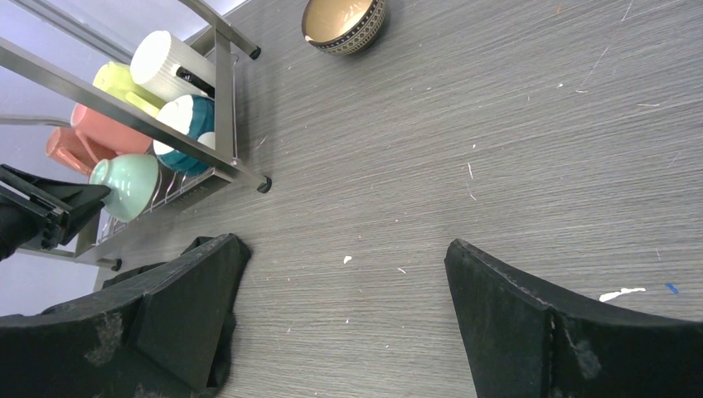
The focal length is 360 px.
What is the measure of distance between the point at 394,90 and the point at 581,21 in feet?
0.61

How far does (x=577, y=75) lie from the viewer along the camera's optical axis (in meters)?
0.31

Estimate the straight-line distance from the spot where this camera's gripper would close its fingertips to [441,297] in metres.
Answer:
0.20

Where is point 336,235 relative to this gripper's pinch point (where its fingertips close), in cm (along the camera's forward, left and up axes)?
(24.8, 0.9, -1.8)

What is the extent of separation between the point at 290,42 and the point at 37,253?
0.51 meters

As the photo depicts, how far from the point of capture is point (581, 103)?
0.30 meters

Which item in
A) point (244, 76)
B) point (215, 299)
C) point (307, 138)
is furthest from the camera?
point (244, 76)

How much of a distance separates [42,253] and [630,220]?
74.8cm

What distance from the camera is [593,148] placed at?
28.2 cm

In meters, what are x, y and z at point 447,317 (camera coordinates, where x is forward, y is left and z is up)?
(0.307, -0.086, -0.098)

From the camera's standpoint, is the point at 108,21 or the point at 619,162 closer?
the point at 619,162

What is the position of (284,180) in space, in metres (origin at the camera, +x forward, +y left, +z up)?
(0.471, 0.082, 0.031)

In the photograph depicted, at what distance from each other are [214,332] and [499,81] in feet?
1.10

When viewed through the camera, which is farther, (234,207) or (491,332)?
(234,207)

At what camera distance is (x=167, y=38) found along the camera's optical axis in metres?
0.48

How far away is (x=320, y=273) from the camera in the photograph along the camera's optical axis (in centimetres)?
39.4

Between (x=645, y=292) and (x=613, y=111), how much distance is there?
0.461 feet

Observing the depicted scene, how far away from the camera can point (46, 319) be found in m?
0.06

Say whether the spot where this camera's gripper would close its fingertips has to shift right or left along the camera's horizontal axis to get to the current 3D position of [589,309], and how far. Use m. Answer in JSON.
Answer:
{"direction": "right", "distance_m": 0.055}

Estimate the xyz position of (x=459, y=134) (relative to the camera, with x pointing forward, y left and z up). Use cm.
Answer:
(35.1, -11.0, 6.8)

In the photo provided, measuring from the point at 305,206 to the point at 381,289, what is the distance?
146 mm

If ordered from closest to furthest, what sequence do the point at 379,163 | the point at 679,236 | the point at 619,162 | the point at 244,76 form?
the point at 679,236 → the point at 619,162 → the point at 379,163 → the point at 244,76

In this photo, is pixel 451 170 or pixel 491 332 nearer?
pixel 491 332

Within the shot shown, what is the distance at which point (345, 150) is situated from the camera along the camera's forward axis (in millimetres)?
427

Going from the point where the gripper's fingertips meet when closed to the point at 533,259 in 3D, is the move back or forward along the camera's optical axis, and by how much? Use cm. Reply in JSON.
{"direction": "forward", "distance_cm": 13.4}

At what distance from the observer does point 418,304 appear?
32.4 centimetres

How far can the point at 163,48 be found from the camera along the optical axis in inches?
18.75
